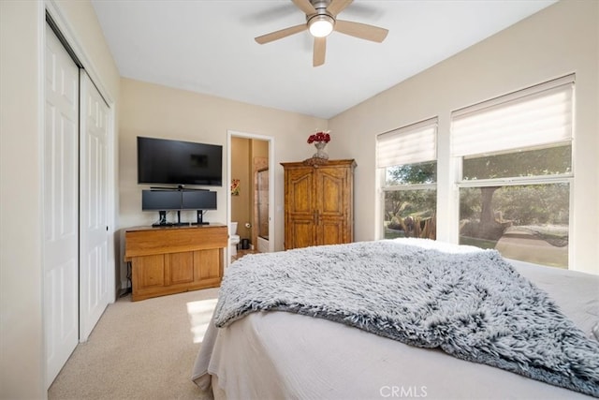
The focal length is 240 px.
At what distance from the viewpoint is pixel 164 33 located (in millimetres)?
2264

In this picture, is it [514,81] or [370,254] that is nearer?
[370,254]

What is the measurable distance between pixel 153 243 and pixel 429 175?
3313 mm

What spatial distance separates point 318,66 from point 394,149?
1.48m

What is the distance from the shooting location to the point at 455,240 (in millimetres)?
2592

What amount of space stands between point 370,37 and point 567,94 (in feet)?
5.07

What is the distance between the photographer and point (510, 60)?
2.12m

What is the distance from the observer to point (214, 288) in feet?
10.3

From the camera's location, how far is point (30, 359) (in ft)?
3.58

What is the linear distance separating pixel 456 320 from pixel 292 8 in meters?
2.37

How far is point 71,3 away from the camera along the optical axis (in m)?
1.55

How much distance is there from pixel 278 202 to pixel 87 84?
9.18ft

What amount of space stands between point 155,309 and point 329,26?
308cm

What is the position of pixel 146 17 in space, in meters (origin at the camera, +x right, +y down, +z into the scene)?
(-1.30, -1.55, 2.07)

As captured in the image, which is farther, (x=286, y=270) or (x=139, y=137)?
(x=139, y=137)

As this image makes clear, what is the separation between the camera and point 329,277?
1.18 m

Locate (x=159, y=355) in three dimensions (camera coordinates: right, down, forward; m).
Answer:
(-1.03, 1.14, 1.78)

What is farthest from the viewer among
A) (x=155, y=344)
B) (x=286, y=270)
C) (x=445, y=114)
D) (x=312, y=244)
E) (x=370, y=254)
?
(x=312, y=244)

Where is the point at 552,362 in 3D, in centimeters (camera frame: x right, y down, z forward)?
(57, 36, 55)

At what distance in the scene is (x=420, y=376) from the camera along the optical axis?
56 cm

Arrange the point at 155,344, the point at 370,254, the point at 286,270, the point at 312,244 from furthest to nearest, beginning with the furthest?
the point at 312,244 → the point at 155,344 → the point at 370,254 → the point at 286,270

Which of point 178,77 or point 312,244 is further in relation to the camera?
point 312,244

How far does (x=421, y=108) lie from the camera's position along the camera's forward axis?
9.39ft
